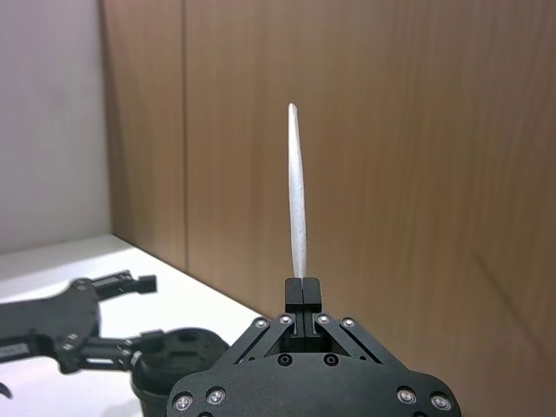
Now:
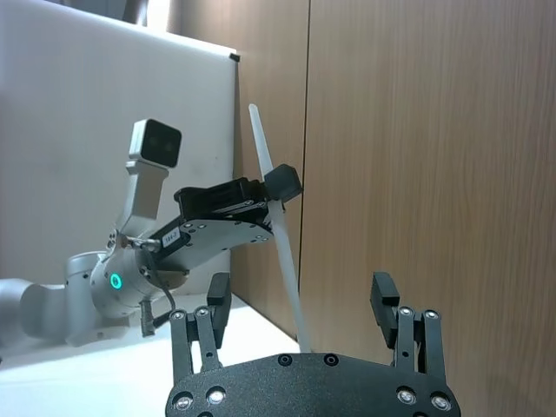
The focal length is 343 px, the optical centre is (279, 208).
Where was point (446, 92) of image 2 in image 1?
[323, 15]
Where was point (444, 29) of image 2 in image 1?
out of view
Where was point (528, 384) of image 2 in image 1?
[380, 276]
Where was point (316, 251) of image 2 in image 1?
[202, 183]
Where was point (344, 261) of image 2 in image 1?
[230, 190]
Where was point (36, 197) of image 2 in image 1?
out of view
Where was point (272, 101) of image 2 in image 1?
[146, 18]
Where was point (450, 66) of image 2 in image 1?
out of view
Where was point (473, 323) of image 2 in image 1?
[342, 233]
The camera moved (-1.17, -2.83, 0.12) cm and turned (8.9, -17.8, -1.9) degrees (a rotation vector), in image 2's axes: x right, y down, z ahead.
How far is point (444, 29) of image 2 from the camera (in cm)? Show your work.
In image 1: out of view, so can't triangulate
Depth ≈ 40.7 cm
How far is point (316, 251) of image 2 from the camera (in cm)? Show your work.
In image 1: (202, 183)
Lens distortion: small
With the camera's turn undone = (202, 183) rotated by (-8.9, 17.8, 1.9) degrees = (310, 236)
Shift in y = 236 - 251 = -15 px
Pixels from centre = 236 - 208 = 28 px
Depth = (focal length × move down - pixels from centre × move ahead) / shift = (343 × (-2.83) - 28 × 0.12) / (-15) = (-970.69 - 3.36) / (-15) = -974.05 / (-15) = 64.9 cm
